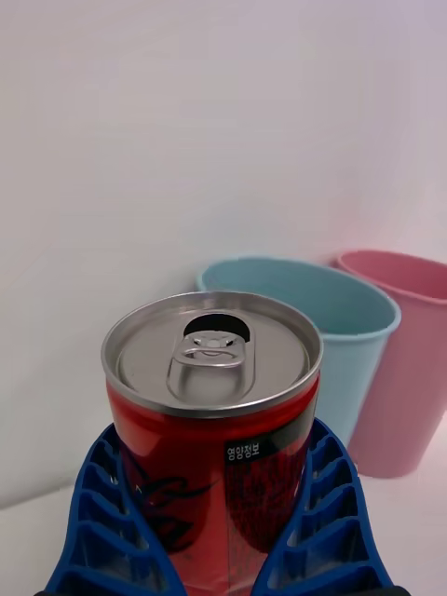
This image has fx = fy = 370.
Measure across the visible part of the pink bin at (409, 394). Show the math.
Real span ≈ 26.6 cm
Edge pixels: (391, 252), (391, 477)
Apparent span = 477 − 252 = 225 px
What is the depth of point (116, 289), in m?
0.314
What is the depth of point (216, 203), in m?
0.329
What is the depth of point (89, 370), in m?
0.332
